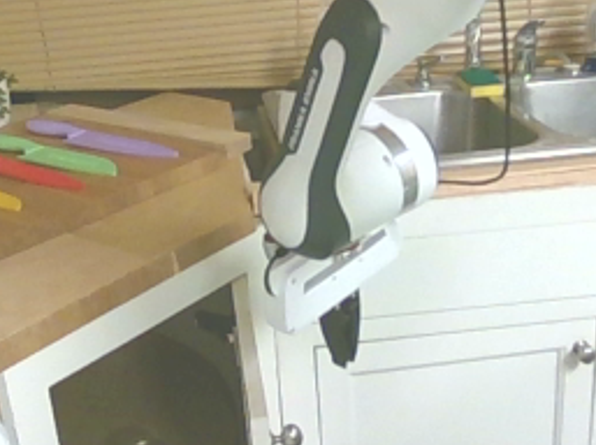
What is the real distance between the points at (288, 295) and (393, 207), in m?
0.166
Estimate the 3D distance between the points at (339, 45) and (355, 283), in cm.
37.3
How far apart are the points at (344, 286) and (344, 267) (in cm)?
2.2
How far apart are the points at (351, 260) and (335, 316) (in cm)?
6.7
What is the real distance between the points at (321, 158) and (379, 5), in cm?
13.8
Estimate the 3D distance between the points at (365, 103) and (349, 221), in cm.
12.2
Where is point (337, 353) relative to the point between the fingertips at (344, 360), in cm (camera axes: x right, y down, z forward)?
-0.9, -1.1, -1.6
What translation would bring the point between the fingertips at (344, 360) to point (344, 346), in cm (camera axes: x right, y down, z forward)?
-0.2, -2.0, -2.6
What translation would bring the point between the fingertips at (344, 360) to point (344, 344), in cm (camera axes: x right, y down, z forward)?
-0.2, -2.3, -2.7
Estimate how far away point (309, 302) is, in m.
0.973
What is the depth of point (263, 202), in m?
0.838
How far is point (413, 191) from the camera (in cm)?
85.4
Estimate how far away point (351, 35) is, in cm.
70.7
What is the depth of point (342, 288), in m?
1.007
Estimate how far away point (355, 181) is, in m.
0.814
